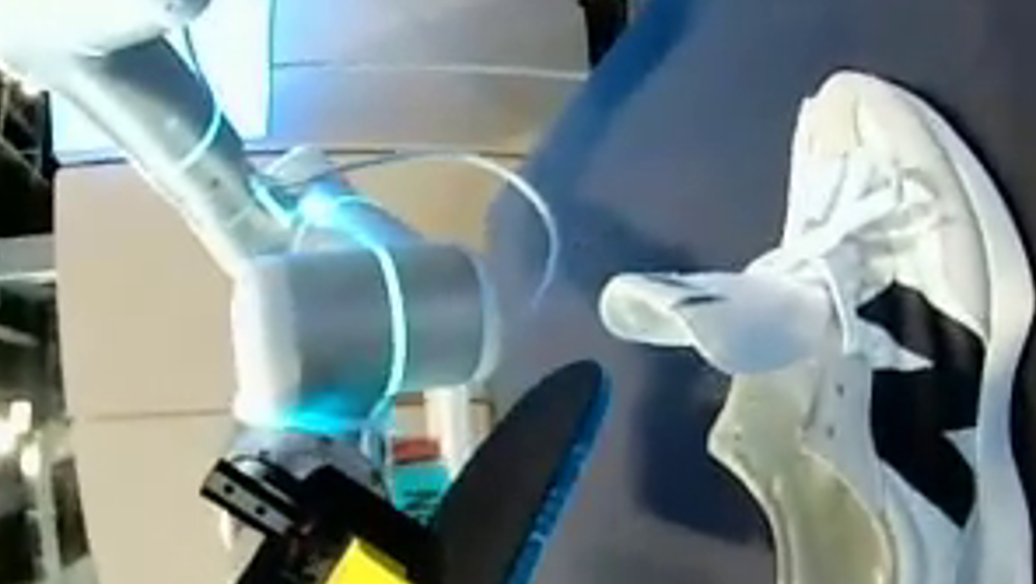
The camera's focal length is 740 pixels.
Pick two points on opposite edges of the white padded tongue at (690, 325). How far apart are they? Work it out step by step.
Actual size: about 8.8 cm
Edge pixels: (603, 325), (827, 325)
Apparent size = 827 - 603 = 224 px
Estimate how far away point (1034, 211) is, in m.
0.263
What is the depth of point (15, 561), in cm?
584.9
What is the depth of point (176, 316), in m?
2.114
